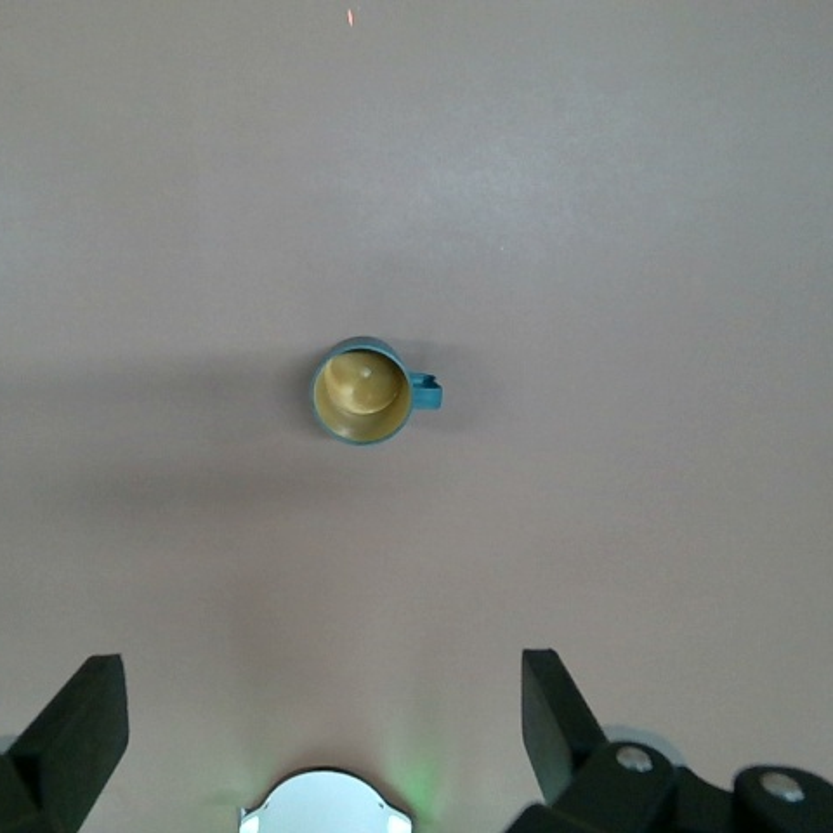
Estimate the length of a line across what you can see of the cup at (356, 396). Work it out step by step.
Real size ≈ 9.1 cm
Edges: (319, 419), (403, 367)
Apparent size = √((403 - 319)² + (419 - 367)²) = 99 px
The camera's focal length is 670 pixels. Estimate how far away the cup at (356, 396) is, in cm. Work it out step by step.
Depth = focal length · real size / apparent size = 670 · 9.1 / 99 = 61.6 cm
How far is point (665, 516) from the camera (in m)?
0.652
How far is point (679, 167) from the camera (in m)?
0.578
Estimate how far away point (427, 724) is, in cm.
71.3
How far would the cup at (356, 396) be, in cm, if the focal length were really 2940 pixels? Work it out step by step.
Depth = focal length · real size / apparent size = 2940 · 9.1 / 99 = 270.2 cm
